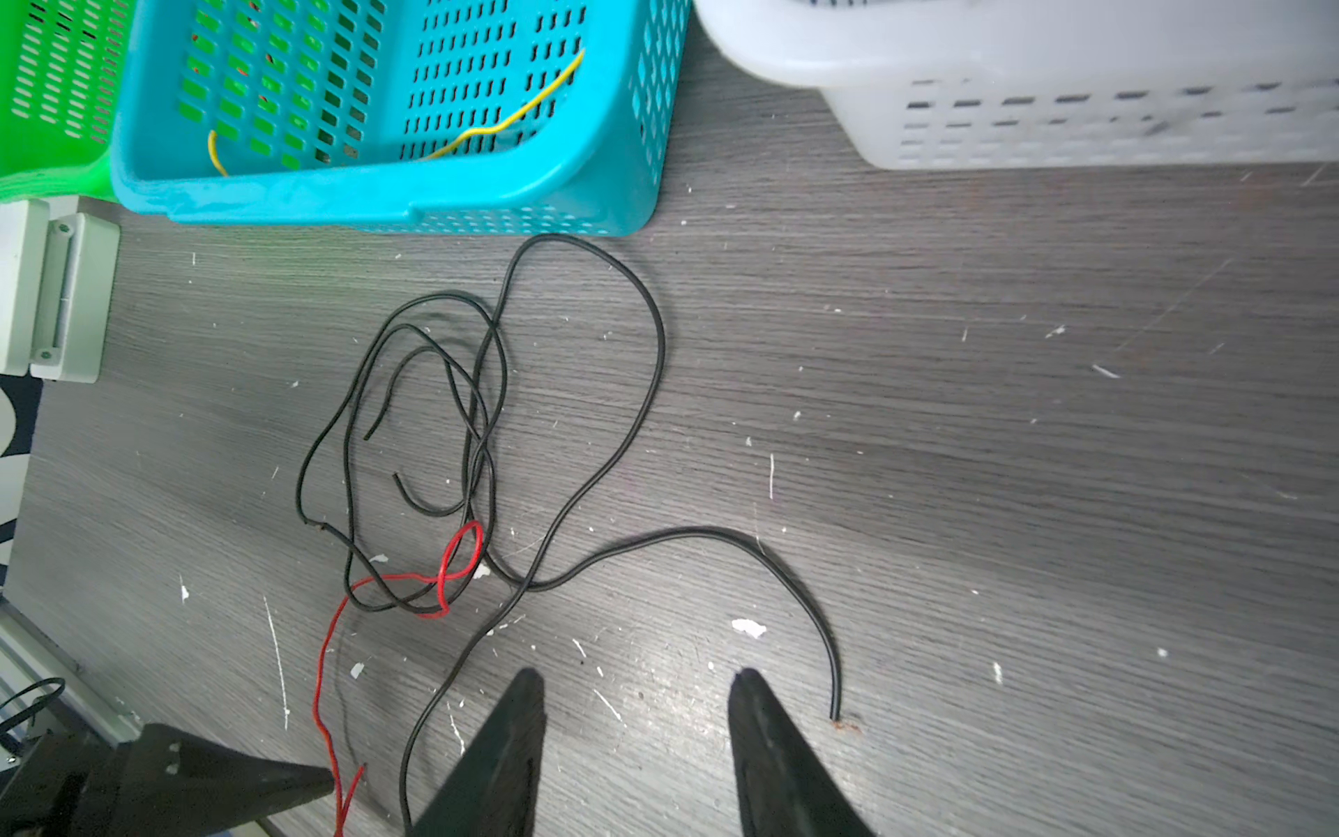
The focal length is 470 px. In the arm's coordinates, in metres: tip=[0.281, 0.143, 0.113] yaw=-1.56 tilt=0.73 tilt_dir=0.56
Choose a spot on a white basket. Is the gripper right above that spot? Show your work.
White basket: at (1006, 54)
Where the gripper would land: (647, 689)
Gap right in the picture ≈ 0.067 m
Gap up in the picture ≈ 0.106 m
Picture right, in the arm's axes = (cos(yaw), sin(yaw)) = (cos(-1.56), sin(-1.56)) = (0.011, -1.000)
Picture up, in the arm's axes = (-sin(yaw), cos(yaw)) = (1.000, 0.011)
Move = gap right × picture right + gap up × picture up = 0.067 × (0.011, -1.000) + 0.106 × (1.000, 0.011) = (0.107, -0.066) m
Goal = tip + move = (0.281, 0.143) + (0.107, -0.066) = (0.388, 0.077) m
Distance to move = √(0.107² + (-0.066)²) = 0.126 m
Lined up (within 0.02 m)? 0.126 ≥ 0.02, so no
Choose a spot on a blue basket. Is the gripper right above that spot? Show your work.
Blue basket: at (332, 91)
Where the gripper would land: (647, 689)
Gap right in the picture ≈ -0.218 m
Gap up in the picture ≈ 0.244 m
Picture right, in the arm's axes = (cos(yaw), sin(yaw)) = (cos(-1.56), sin(-1.56)) = (0.011, -1.000)
Picture up, in the arm's axes = (-sin(yaw), cos(yaw)) = (1.000, 0.011)
Move = gap right × picture right + gap up × picture up = -0.218 × (0.011, -1.000) + 0.244 × (1.000, 0.011) = (0.242, 0.221) m
Goal = tip + move = (0.281, 0.143) + (0.242, 0.221) = (0.523, 0.364) m
Distance to move = √(0.242² + 0.221²) = 0.328 m
Lined up (within 0.02 m)? 0.328 ≥ 0.02, so no
